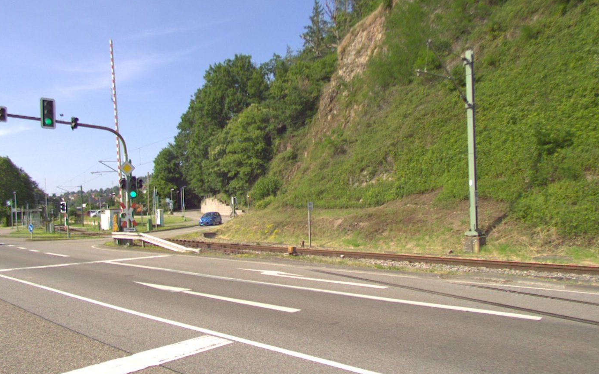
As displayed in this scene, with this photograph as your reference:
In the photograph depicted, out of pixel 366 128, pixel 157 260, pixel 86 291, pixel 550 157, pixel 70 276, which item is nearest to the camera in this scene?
pixel 86 291

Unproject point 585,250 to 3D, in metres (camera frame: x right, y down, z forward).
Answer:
(9.48, 2.10, 15.59)

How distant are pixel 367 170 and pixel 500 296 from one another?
2100 centimetres

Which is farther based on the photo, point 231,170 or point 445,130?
point 231,170

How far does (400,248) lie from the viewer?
2020 cm

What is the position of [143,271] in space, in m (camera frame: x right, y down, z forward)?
(-5.24, 2.74, 13.86)

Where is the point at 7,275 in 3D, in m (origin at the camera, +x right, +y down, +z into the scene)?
(-9.70, 2.82, 13.21)

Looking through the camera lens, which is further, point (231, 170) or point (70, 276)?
point (231, 170)

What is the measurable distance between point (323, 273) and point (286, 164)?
5325 cm

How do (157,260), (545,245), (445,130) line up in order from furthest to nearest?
1. (445,130)
2. (157,260)
3. (545,245)

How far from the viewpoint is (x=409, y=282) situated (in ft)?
36.5

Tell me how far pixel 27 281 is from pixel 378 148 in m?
23.2

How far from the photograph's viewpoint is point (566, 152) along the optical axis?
19821mm

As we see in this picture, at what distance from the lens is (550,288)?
9485 millimetres

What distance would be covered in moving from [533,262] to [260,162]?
184 ft

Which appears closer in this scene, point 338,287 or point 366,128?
point 338,287

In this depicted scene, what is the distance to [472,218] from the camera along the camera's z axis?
17.8 m

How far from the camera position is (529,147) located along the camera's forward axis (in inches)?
846

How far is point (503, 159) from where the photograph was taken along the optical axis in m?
22.0

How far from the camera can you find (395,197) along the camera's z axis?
2574 centimetres

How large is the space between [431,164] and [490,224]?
7.48 m

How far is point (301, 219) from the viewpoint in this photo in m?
29.2

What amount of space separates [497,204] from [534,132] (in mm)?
3371
